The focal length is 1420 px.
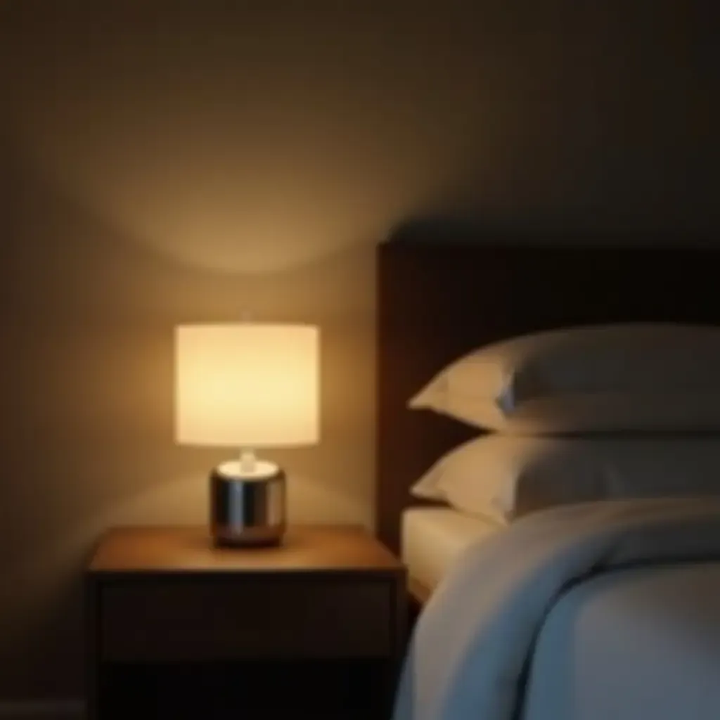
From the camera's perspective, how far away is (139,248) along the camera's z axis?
9.20 feet

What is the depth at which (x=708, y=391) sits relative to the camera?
8.13 feet

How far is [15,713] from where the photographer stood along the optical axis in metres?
2.77

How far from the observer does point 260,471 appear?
264 centimetres

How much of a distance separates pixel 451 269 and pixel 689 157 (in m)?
0.58

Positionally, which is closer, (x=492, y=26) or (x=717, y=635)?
(x=717, y=635)

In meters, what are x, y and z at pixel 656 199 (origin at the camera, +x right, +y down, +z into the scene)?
(0.62, -0.34, 2.98)

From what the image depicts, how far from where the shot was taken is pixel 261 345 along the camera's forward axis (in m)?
2.51

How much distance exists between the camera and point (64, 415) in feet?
9.13

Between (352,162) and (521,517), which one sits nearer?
(521,517)

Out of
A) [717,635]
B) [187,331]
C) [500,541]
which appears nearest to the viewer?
[717,635]

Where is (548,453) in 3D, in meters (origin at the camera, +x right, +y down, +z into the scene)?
(0.31, 0.16, 2.35)

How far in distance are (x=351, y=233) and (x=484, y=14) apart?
521 millimetres

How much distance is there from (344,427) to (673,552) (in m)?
1.15

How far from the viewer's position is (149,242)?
9.21ft

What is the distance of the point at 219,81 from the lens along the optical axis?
2.82m

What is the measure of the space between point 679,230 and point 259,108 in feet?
3.01

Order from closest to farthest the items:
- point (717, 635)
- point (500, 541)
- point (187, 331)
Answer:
1. point (717, 635)
2. point (500, 541)
3. point (187, 331)

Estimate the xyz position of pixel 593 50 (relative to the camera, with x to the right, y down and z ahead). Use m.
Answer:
(0.48, -0.64, 2.93)

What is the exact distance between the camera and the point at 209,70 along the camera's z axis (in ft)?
9.24

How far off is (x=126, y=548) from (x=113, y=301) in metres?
0.52

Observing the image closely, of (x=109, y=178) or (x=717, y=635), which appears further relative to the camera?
(x=109, y=178)

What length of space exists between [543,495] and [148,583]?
66 cm
